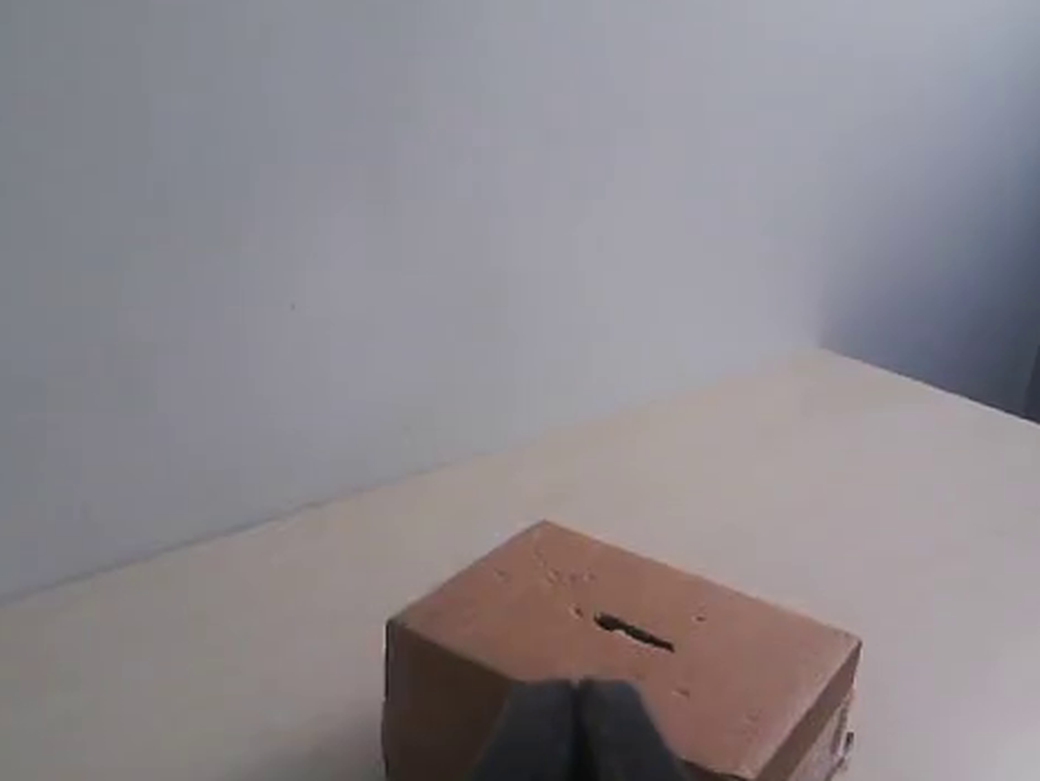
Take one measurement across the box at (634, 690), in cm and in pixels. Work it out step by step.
Actual span ≈ 23.1 cm
Opposite edges: (386, 643), (845, 731)
Apparent span = √((845 - 386)² + (731 - 643)²) = 467 px
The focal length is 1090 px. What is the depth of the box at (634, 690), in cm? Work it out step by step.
Distance from the camera = focal length · actual span / apparent span = 1090 · 23.1 / 467 = 53.9 cm
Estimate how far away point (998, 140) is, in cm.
127.9
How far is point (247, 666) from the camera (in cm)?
66.1
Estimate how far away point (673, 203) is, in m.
0.96
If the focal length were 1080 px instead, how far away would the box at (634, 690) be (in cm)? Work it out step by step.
Distance from the camera = focal length · actual span / apparent span = 1080 · 23.1 / 467 = 53.4 cm
